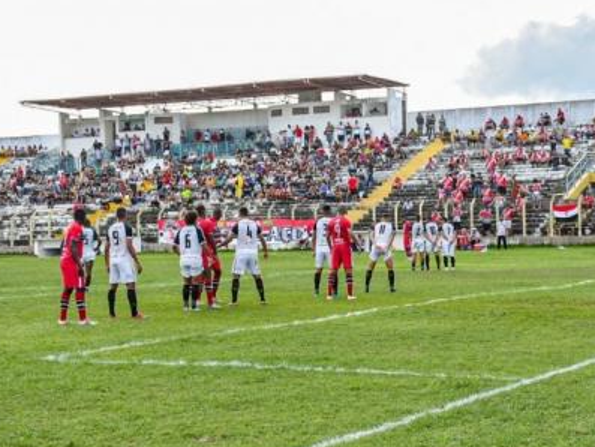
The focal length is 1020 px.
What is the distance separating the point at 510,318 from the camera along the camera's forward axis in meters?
15.0

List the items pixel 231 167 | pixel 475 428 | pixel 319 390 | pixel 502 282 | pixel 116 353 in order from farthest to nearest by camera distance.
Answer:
pixel 231 167 > pixel 502 282 > pixel 116 353 > pixel 319 390 > pixel 475 428

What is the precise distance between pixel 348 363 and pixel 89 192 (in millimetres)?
50356

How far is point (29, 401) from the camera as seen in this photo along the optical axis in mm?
9392

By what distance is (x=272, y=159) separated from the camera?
2344 inches

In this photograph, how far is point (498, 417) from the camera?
799 centimetres

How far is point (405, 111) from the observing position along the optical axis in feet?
203

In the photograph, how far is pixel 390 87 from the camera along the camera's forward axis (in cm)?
6050

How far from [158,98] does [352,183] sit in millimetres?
18577

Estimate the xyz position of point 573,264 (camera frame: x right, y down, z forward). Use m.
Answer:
(7.98, 1.19, 29.23)

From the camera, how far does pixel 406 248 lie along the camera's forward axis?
30655 millimetres

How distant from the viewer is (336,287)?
781 inches

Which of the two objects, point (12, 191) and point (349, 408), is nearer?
point (349, 408)

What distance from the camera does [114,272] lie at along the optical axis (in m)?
16.4

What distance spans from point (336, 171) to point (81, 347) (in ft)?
141

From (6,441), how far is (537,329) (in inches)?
314

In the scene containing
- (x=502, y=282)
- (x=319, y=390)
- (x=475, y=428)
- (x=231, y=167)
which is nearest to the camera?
(x=475, y=428)

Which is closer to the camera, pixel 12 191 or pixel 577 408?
pixel 577 408

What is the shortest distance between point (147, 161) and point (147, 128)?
11.9 feet

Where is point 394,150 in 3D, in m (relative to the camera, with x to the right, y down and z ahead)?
(5.35, -3.99, 56.04)

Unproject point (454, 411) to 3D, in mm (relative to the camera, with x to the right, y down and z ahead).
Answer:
(1282, 1534, 8265)

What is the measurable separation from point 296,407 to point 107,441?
1738 millimetres

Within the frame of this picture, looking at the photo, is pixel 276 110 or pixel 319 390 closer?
pixel 319 390
